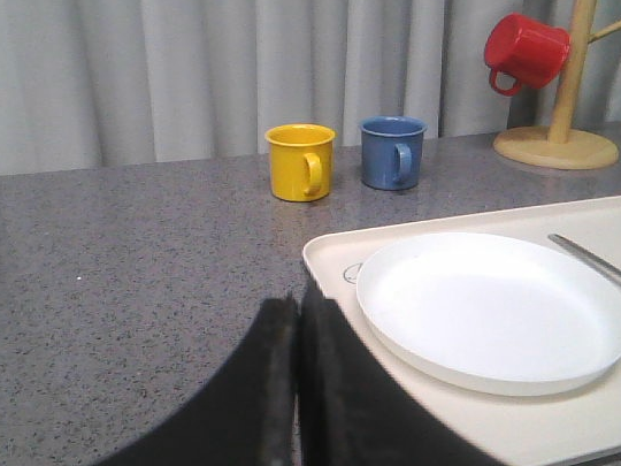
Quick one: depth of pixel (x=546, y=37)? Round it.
66 cm

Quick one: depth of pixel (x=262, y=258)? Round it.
50 cm

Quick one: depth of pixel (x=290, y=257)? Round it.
50 cm

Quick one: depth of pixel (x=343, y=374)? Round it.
9 cm

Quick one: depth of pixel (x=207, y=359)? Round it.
38 cm

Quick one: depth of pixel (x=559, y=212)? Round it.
57 cm

